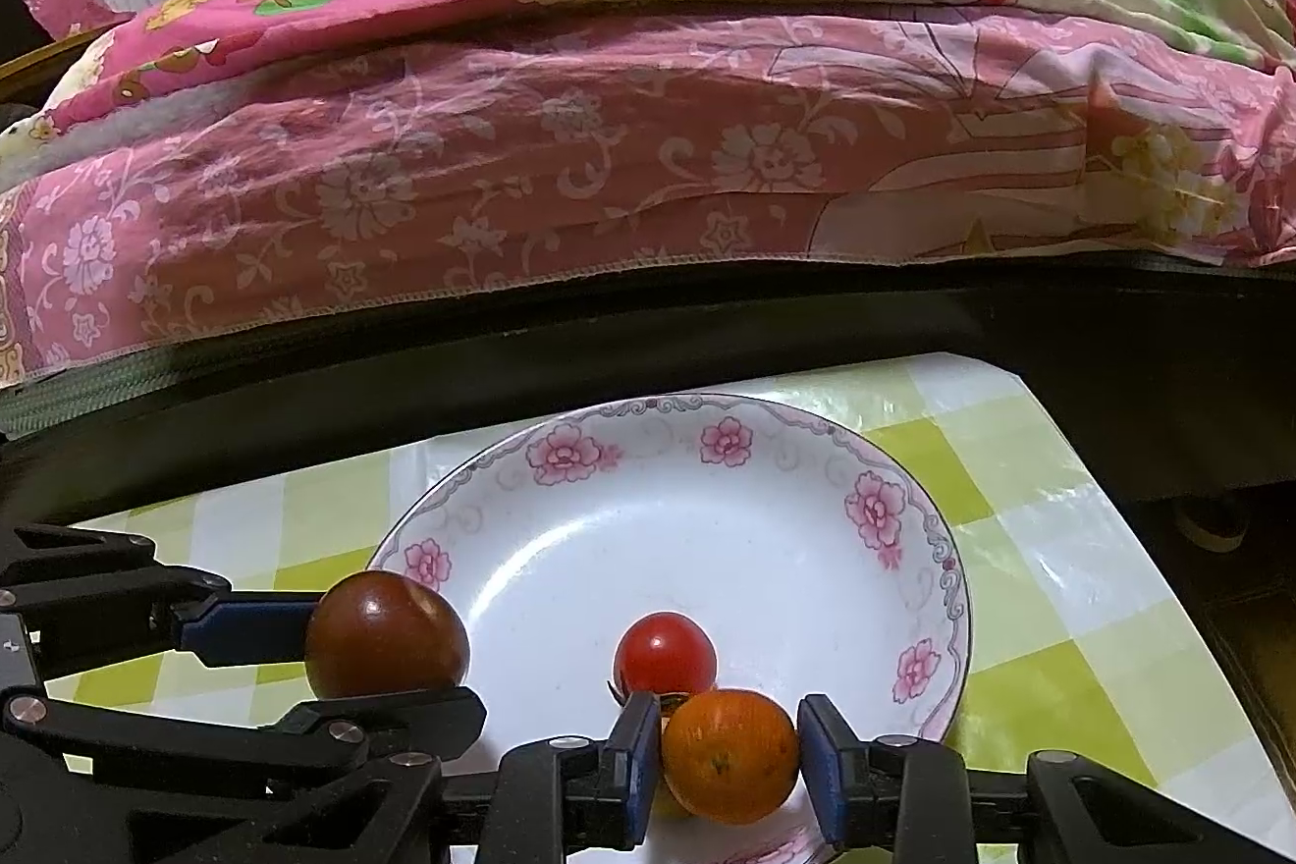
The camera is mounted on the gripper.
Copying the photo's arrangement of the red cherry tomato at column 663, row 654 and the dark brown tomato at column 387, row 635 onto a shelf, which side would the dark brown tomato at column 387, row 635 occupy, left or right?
left
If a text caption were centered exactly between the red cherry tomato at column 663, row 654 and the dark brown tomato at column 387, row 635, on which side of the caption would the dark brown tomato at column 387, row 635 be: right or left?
left
